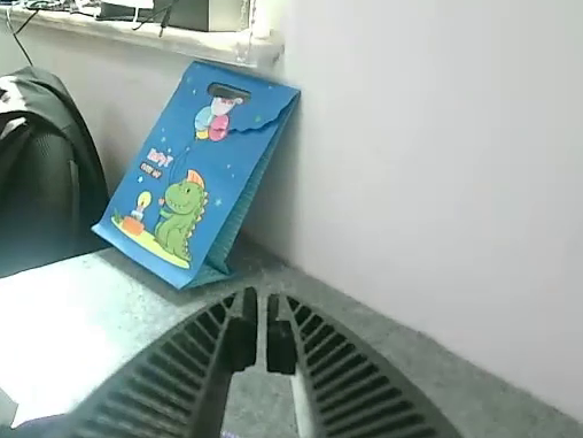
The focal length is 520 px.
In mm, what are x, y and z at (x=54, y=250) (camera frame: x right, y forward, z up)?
(-355, 787, -46)

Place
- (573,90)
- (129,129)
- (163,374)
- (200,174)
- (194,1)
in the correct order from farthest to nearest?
1. (129,129)
2. (194,1)
3. (200,174)
4. (573,90)
5. (163,374)

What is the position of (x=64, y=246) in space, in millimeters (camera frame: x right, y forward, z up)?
(-341, 790, -41)

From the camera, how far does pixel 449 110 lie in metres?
0.48

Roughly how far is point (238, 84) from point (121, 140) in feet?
1.30

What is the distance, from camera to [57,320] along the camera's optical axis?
53.4cm

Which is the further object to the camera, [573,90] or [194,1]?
[194,1]

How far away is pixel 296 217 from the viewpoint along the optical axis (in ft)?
2.13

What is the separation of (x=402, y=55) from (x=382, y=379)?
457 mm

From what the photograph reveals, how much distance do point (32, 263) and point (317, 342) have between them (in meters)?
0.78

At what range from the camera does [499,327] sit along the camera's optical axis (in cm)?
48.0

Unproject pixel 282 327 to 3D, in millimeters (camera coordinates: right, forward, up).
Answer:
(-2, 117, -24)

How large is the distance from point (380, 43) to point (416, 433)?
1.603ft

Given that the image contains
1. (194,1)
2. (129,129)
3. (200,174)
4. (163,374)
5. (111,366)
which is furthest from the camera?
(129,129)

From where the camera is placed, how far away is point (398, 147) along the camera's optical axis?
52.2 centimetres

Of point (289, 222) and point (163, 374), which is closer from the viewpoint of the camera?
point (163, 374)

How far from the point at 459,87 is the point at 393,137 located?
8.5 centimetres

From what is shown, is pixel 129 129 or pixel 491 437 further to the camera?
pixel 129 129

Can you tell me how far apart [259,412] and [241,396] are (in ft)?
0.08

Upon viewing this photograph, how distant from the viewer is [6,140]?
75.1cm

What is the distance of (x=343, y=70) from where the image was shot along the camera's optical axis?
0.56 meters

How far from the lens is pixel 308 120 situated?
23.80 inches

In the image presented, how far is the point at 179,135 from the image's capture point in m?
0.68
